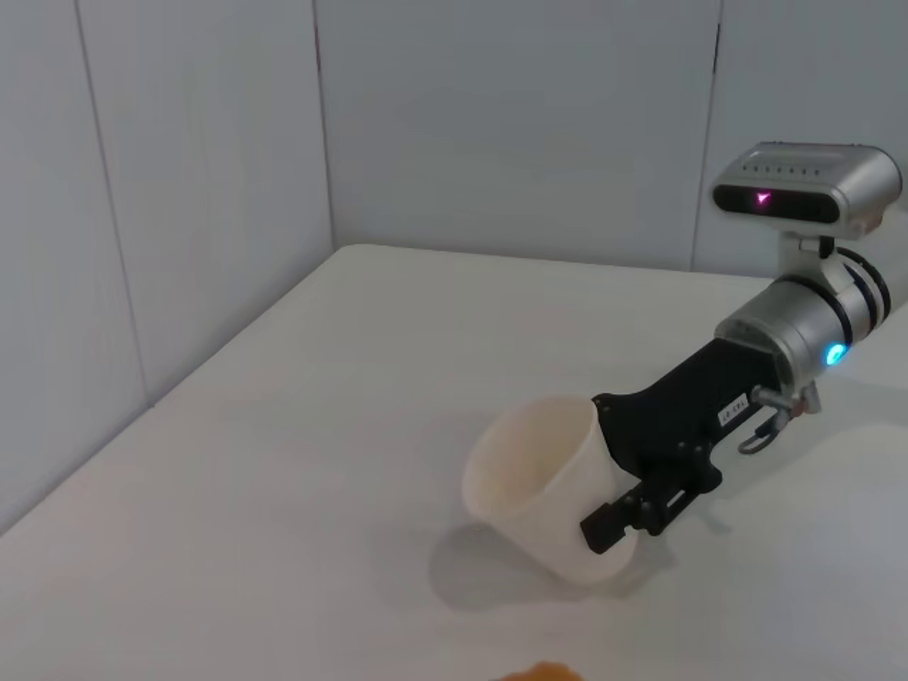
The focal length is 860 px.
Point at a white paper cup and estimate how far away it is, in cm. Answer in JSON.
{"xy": [541, 468], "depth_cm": 47.8}
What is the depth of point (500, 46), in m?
0.826
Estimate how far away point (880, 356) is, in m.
0.727
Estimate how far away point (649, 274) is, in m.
0.890
